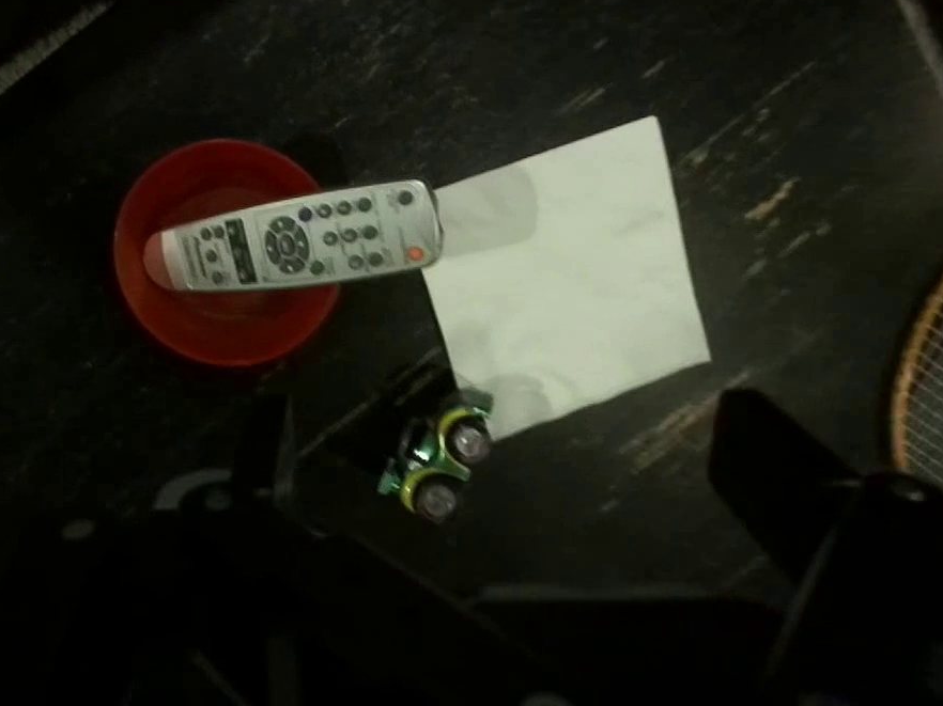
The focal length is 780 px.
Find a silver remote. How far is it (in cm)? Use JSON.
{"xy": [311, 242], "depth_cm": 40.4}
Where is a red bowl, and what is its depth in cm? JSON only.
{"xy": [226, 339], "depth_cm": 44.5}
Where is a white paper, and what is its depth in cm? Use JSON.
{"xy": [577, 267], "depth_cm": 49.6}
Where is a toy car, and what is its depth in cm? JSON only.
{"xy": [437, 459], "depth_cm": 45.4}
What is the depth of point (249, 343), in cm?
44.2
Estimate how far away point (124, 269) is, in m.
0.41
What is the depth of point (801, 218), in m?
0.52
